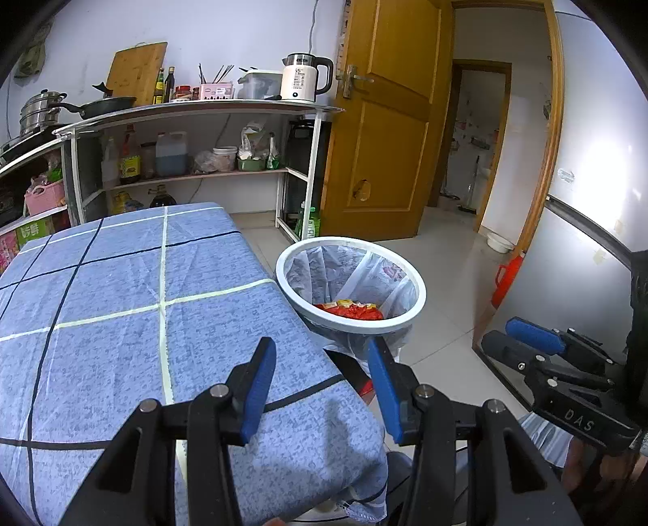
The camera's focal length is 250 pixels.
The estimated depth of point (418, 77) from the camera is 97.9 centimeters.
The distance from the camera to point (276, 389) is 18.1 centimeters.
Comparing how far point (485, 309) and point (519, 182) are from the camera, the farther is point (519, 182).
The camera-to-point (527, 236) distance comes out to 92.8 centimeters.
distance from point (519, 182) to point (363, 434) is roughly 260.6 centimeters
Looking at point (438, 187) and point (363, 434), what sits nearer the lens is point (363, 434).
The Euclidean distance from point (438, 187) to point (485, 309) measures 206.3 centimeters.
